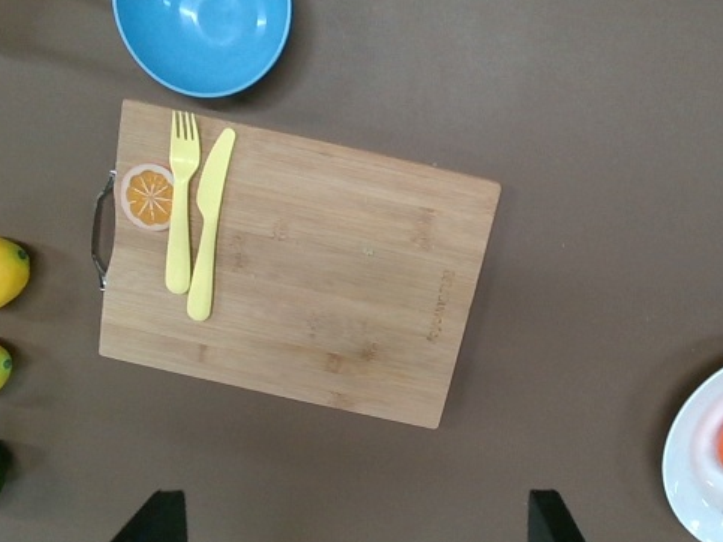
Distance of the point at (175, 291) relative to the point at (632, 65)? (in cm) 44.0cm.
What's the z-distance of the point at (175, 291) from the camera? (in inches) 20.9in.
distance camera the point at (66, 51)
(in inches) 20.0in.
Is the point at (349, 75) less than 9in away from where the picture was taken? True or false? False.
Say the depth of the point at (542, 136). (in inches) 19.3in.
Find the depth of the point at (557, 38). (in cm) 47.3cm.
